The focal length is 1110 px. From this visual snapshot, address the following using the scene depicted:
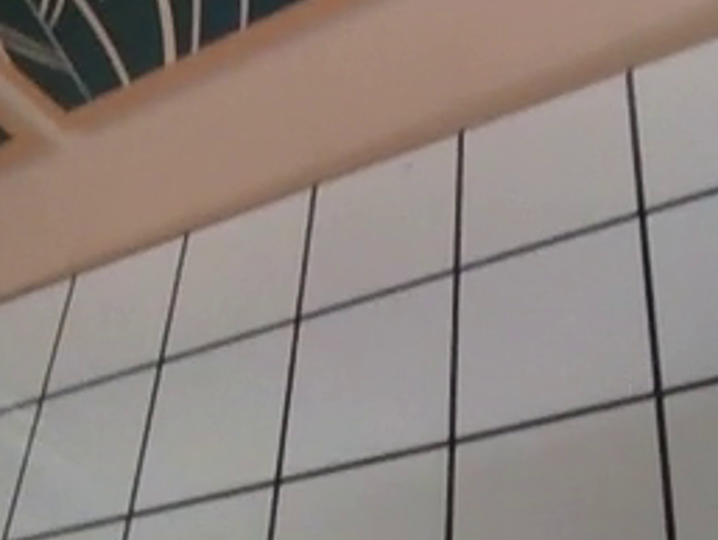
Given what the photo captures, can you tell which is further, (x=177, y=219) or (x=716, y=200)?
(x=177, y=219)

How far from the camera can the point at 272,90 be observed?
0.629 m

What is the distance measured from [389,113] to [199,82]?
0.108 metres

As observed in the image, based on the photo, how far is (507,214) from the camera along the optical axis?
57.3cm

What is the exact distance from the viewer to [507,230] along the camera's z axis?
0.566 m

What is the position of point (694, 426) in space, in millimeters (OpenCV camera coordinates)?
(138, 64, 444)

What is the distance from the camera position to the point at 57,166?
69.0 cm

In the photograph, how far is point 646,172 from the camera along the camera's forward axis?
536 millimetres

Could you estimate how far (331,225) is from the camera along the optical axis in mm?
647

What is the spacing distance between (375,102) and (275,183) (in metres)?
0.093

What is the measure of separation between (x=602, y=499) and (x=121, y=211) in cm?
39.2

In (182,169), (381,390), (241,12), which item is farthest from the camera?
(182,169)

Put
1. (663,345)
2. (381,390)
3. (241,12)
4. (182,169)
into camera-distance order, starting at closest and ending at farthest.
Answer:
(663,345) → (381,390) → (241,12) → (182,169)

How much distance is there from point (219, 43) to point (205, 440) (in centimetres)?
21.4

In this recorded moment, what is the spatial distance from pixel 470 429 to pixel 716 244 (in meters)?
0.139

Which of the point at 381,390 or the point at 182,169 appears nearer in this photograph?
the point at 381,390

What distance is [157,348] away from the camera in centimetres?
67.1

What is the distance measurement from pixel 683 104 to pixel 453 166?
130mm

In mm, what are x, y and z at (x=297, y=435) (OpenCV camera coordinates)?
(-31, 85, 566)

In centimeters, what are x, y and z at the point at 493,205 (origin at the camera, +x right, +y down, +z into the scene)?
(7.1, -3.3, 58.2)

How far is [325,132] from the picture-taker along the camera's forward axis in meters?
0.650

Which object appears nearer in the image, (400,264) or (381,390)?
(381,390)

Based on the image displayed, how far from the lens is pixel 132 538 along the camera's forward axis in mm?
591
